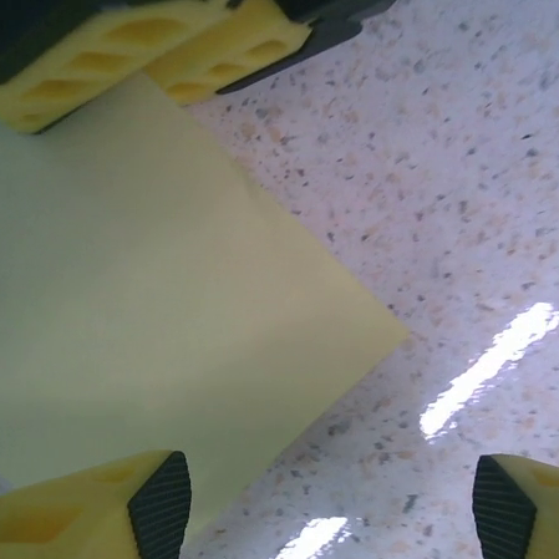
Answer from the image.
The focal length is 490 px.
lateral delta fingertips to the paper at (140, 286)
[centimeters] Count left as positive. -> 4.9
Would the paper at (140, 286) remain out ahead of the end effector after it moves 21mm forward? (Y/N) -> Y
